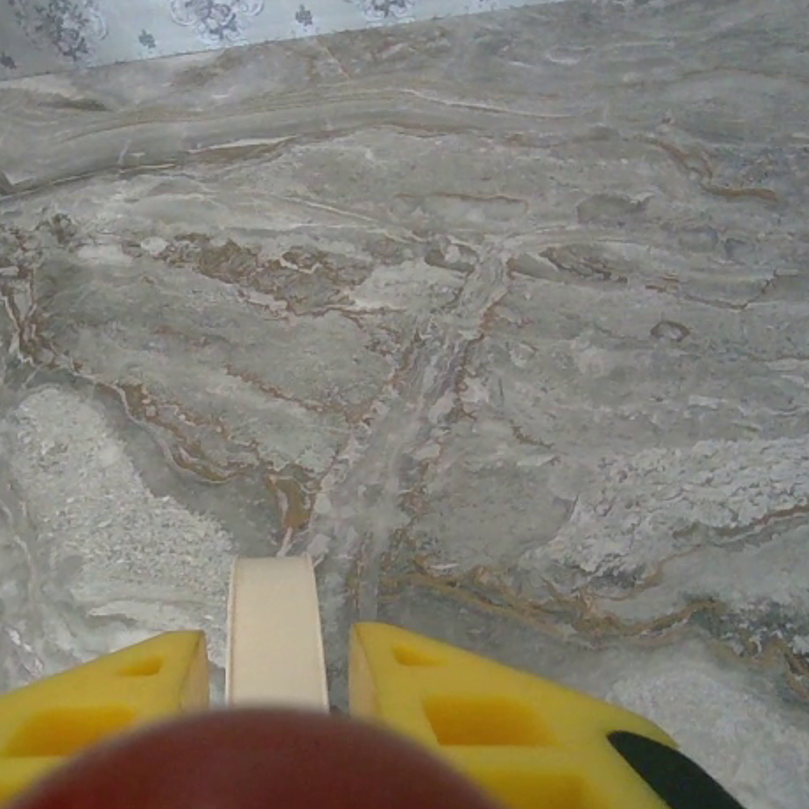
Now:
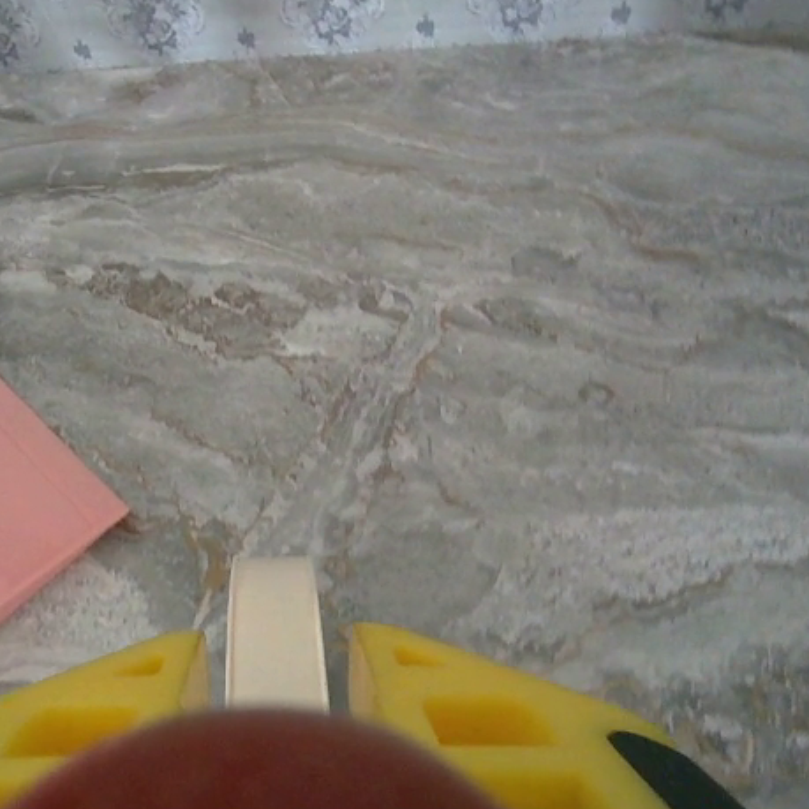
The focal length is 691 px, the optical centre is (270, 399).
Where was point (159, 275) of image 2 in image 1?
[229, 243]
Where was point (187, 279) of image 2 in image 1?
[256, 244]
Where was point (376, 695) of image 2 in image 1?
on the gripper
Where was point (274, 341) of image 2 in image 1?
[342, 297]
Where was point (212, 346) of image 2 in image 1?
[283, 305]
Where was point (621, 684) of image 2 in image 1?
[705, 608]
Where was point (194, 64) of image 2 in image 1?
[254, 45]
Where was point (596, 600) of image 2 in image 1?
[676, 528]
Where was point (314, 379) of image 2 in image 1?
[384, 331]
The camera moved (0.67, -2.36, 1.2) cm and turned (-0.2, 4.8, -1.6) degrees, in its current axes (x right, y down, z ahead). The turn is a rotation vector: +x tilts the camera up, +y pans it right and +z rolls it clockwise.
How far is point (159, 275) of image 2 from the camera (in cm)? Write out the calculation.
In image 1: (229, 243)
Lens distortion: small
Corrected for the turn = (229, 243) rotated by (0.2, -4.8, 1.6) degrees = (175, 237)
Shift in y = 237 - 275 = -38 px
Pixels from centre = 237 - 399 = -162 px
Depth = (focal length × move down - pixels from centre × move ahead) / shift = (691 × (-2.36) - (-162) × 1.2) / (-38) = (-1630.76 - (-194.4)) / (-38) = -1436.36 / (-38) = 37.8 cm
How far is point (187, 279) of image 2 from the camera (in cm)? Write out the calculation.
In image 1: (256, 244)
Lens distortion: small
Corrected for the turn = (256, 244) rotated by (0.2, -4.8, 1.6) degrees = (202, 240)
Shift in y = 240 - 279 = -39 px
Pixels from centre = 240 - 399 = -159 px
Depth = (focal length × move down - pixels from centre × move ahead) / shift = (691 × (-2.36) - (-159) × 1.2) / (-39) = (-1630.76 - (-190.8)) / (-39) = -1439.96 / (-39) = 36.9 cm
